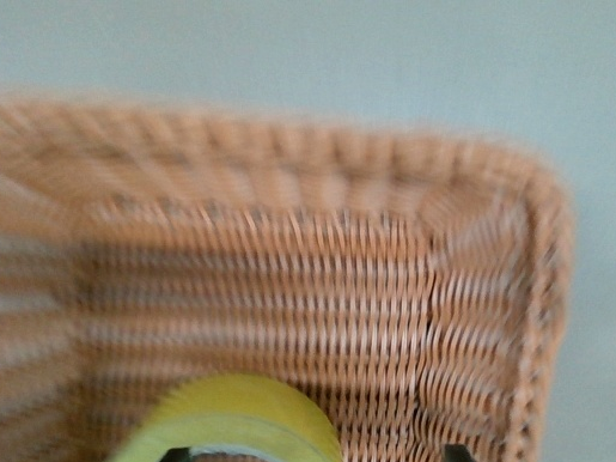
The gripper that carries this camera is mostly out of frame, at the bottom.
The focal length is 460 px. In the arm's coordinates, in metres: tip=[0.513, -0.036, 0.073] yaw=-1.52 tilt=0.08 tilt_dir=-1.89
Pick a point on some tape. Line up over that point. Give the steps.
Tape: pixel (263, 431)
Where the gripper would land: (314, 386)
Gap right in the picture ~ -0.021 m
Gap up in the picture ~ 0.001 m
Picture right, in the arm's axes = (cos(yaw), sin(yaw)) = (cos(-1.52), sin(-1.52)) = (0.051, -0.999)
Picture up, in the arm's axes = (-sin(yaw), cos(yaw)) = (0.999, 0.051)
Move = gap right * picture right + gap up * picture up = -0.021 * (0.051, -0.999) + 0.001 * (0.999, 0.051) = (0.000, 0.021) m
Target = tip + move = (0.513, -0.036) + (0.000, 0.021) = (0.513, -0.015) m
Length of the move = sqrt(0.000**2 + 0.021**2) = 0.021 m
Lined up before the move (within 0.02 m)? 0.021 >= 0.02, so no
